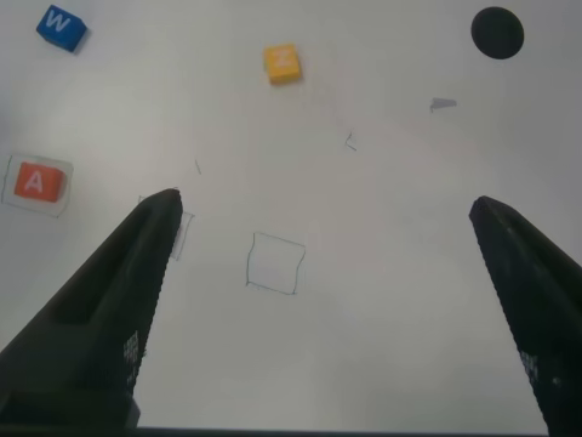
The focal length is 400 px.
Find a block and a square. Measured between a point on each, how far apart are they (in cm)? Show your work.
Block: pixel (280, 56), depth ~ 37.2 cm
Square: pixel (275, 259), depth ~ 36.8 cm
Difference in the image plane ~ 19.1 cm
Depth difference = 37.2 - 36.8 = 0.4 cm
Straight-line distance = sqrt(difference in the image plane**2 + depth difference**2) = sqrt(19.1**2 + 0.4**2) = 19.1 cm
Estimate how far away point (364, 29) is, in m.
0.40
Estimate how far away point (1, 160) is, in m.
0.35
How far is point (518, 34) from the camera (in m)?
0.41
